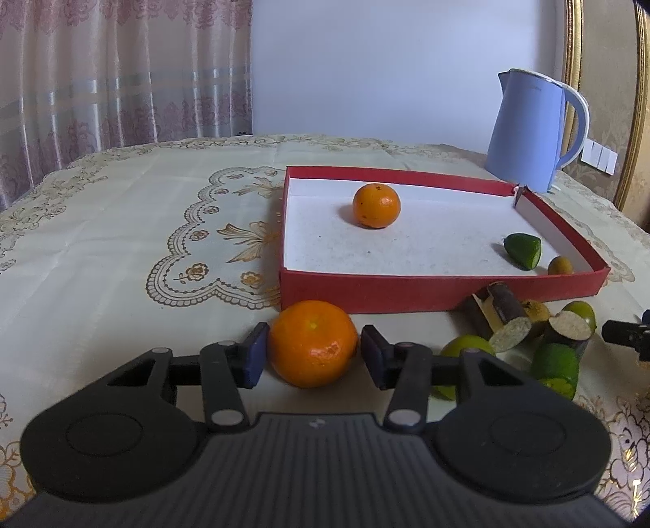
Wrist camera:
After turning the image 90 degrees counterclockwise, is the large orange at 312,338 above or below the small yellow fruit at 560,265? Below
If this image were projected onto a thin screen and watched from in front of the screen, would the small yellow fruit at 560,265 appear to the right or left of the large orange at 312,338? Right
